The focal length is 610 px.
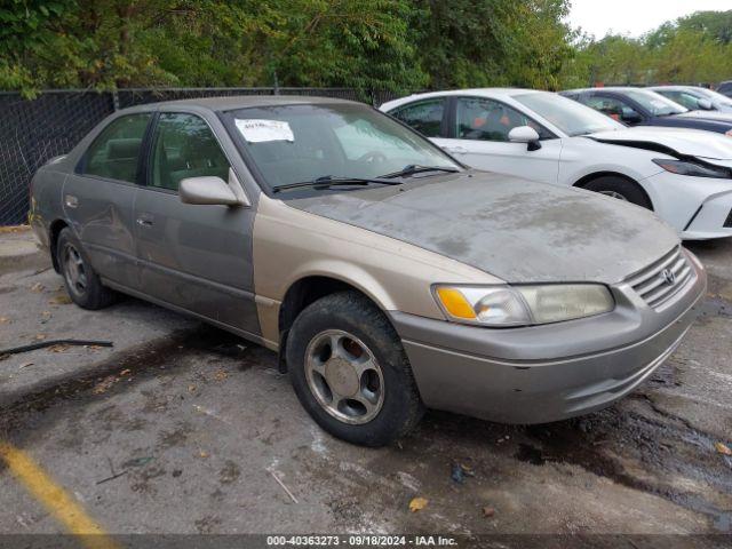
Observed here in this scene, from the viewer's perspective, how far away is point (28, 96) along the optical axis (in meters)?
7.48

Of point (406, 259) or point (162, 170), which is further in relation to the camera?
point (162, 170)

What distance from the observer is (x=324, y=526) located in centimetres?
240

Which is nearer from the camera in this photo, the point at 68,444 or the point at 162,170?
the point at 68,444

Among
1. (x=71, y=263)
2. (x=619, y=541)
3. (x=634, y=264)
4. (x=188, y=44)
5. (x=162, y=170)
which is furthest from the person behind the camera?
(x=188, y=44)

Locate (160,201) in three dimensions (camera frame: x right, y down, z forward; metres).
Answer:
(-1.26, -0.45, 3.76)

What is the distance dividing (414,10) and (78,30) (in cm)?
680

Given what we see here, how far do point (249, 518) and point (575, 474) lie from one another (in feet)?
4.64

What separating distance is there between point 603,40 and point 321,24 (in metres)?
39.4

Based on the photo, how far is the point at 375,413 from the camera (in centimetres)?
276

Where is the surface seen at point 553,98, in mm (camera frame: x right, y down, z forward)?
(2086, -1959, 6816)

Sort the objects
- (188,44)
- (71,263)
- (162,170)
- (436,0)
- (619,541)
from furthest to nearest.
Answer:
(436,0)
(188,44)
(71,263)
(162,170)
(619,541)

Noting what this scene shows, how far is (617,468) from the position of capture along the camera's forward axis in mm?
2723

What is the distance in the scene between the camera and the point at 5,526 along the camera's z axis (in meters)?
2.46

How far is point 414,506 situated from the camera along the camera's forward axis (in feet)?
8.18

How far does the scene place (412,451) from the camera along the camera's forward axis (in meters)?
2.88

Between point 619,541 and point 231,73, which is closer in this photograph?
point 619,541

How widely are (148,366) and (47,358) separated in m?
0.73

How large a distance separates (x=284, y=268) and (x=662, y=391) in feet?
7.19

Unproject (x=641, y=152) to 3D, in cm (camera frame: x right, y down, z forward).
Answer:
(256, -114, 570)

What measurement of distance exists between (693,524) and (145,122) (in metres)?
3.82

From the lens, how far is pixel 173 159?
151 inches

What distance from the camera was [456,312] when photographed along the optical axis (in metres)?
2.42
